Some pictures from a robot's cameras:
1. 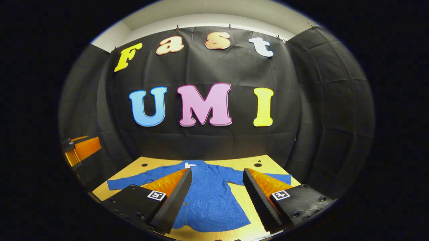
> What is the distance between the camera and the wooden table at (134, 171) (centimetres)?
53.8
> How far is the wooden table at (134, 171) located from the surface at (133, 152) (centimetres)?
26.3
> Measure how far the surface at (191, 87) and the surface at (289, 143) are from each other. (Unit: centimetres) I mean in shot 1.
99.2
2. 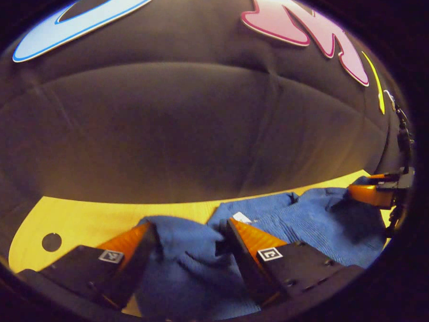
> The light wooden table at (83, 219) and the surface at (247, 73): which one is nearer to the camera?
surface at (247, 73)
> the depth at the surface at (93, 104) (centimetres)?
12.3
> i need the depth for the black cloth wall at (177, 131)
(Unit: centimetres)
17.4
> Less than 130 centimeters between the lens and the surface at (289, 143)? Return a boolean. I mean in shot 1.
true
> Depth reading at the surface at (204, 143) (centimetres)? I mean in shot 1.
75.8
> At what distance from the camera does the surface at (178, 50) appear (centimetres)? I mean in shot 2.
11.8
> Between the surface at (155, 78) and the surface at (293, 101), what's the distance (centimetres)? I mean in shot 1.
113.5
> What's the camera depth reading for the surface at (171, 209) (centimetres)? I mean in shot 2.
25.1
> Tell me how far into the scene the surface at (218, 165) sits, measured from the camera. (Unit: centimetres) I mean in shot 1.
72.5
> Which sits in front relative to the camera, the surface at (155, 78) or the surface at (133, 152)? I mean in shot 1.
surface at (155, 78)
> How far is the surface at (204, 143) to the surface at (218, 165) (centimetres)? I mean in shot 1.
20.5
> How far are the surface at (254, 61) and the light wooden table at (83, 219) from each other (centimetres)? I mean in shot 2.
39.8
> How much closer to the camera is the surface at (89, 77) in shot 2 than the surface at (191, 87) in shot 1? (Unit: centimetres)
56.1
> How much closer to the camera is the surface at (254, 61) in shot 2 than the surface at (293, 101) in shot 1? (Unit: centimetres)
59.7
